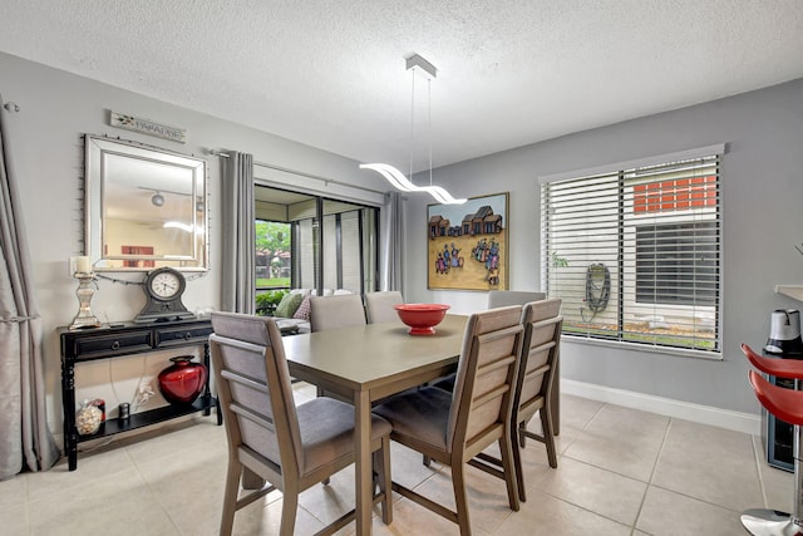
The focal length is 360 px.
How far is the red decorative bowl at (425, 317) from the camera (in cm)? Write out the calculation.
Edge pixels: (394, 308), (449, 308)
Actual span ~ 33.4 cm
Span in the image = 449 - 394 = 55 px
Depth = focal length * actual span / span in the image = 360 * 33.4 / 55 = 218.6 cm
